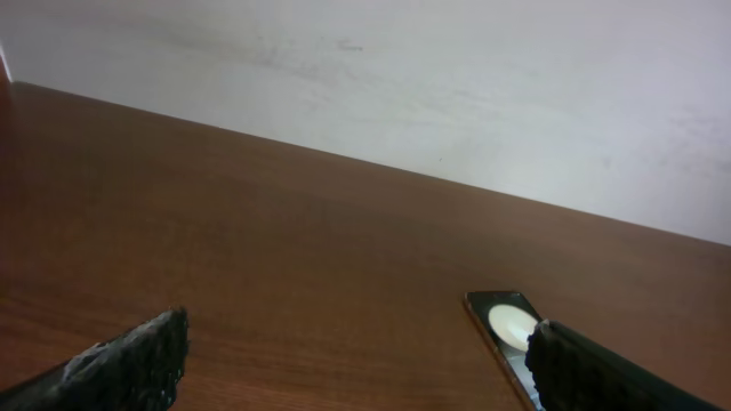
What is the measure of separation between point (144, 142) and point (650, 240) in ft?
2.649

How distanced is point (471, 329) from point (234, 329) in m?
0.210

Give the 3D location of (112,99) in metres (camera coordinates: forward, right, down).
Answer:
(0.592, -0.409, -0.172)

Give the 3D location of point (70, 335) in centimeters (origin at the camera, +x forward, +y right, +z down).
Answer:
(25.4, -20.5, 8.9)

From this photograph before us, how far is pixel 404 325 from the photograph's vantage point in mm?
333

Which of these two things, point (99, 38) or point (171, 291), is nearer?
point (171, 291)

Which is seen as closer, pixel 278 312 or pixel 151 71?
pixel 278 312

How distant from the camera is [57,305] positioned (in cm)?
27.1

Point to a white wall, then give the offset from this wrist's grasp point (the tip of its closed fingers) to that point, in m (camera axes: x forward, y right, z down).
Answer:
(458, 79), offset (0.462, 0.140, -0.225)

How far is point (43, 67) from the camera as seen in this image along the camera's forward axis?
571 millimetres

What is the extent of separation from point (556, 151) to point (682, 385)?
367 mm

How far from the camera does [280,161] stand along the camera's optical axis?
0.552 metres

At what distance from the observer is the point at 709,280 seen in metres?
0.543

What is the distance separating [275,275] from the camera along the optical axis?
34.9 centimetres

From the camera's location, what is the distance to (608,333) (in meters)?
0.386

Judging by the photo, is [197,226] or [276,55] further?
[276,55]

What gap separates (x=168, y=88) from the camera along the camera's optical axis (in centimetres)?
58.0

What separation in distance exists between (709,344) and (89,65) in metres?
0.906
